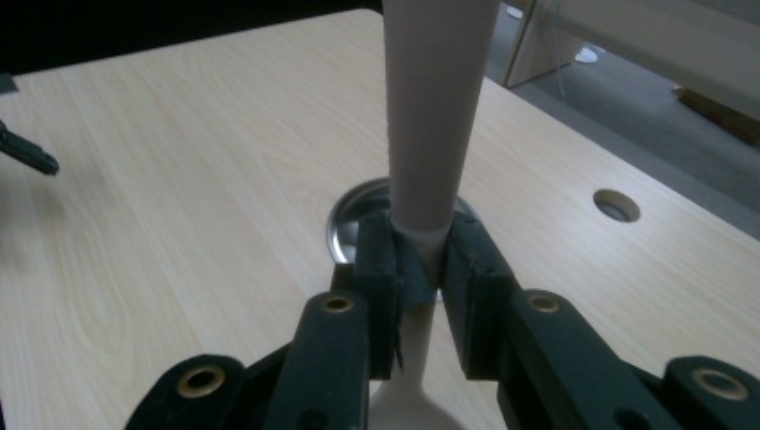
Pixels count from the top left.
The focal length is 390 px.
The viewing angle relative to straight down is 41°.
